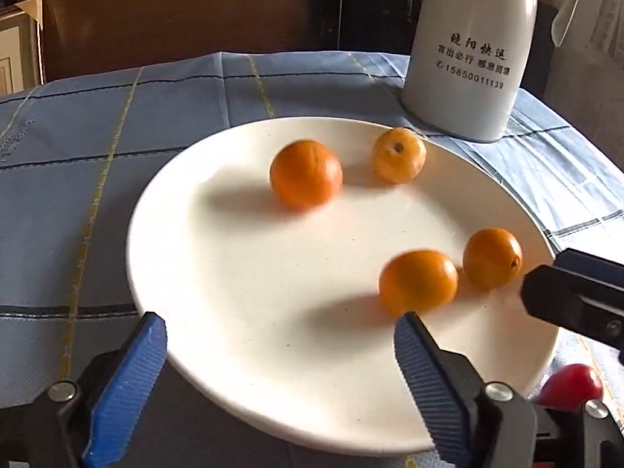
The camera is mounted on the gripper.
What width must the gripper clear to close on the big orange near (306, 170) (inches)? about 1.8 inches
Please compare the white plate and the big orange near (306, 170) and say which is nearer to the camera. the white plate
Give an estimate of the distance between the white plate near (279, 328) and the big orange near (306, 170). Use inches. about 3.8 inches
